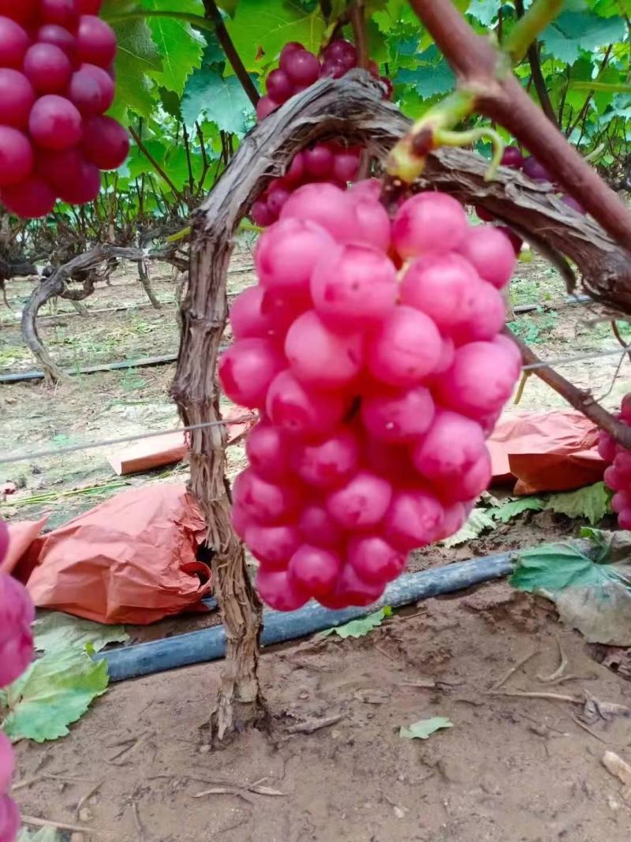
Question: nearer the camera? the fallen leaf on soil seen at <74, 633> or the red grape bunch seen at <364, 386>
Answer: The red grape bunch

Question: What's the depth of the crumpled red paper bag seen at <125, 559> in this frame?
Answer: About 115.3 cm

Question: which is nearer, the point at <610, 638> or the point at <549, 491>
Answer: The point at <610, 638>

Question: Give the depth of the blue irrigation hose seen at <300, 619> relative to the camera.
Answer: About 106.7 cm

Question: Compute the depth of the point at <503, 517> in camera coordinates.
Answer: About 128.3 cm

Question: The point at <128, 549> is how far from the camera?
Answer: About 116.3 cm

